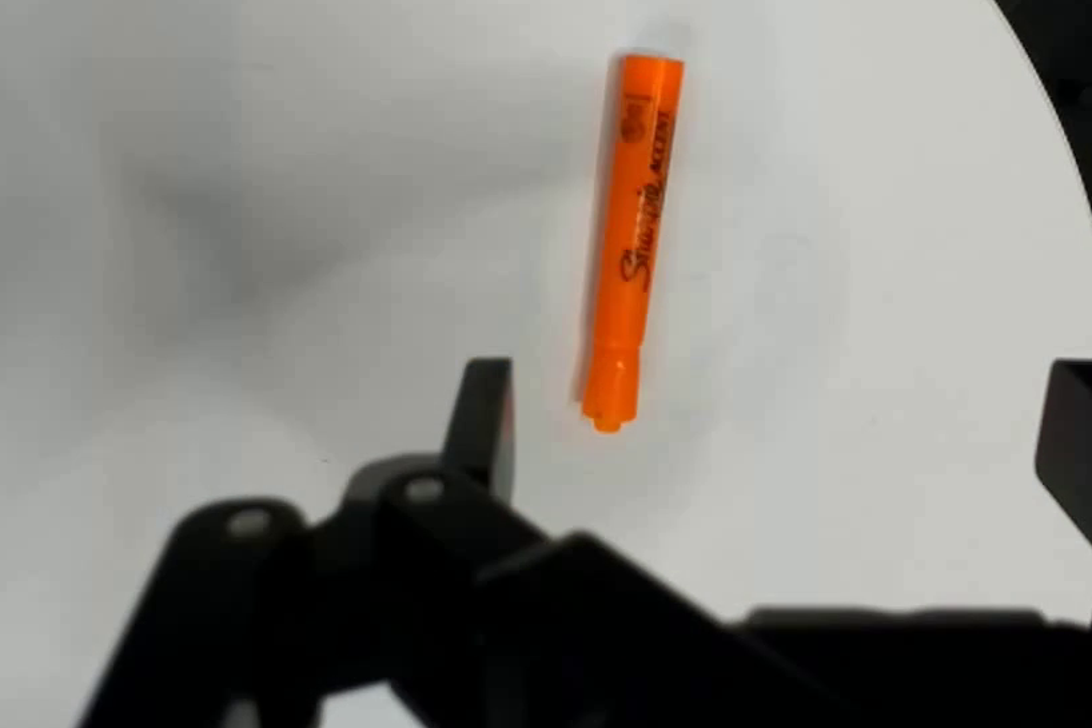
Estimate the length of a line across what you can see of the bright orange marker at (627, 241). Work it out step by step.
True size ≈ 12.1 cm
Edges: (602, 430), (653, 57)
Size in pixels = √((653 − 602)² + (430 − 57)²) = 376 px
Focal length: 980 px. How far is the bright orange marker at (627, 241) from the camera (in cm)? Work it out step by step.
Distance from the camera = focal length × true size / size in pixels = 980 × 12.1 / 376 = 31.5 cm
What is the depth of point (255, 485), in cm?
30.4
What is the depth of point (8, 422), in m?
0.279
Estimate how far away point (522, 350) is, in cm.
31.7
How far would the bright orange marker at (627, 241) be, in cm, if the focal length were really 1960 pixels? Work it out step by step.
Distance from the camera = focal length × true size / size in pixels = 1960 × 12.1 / 376 = 63.1 cm
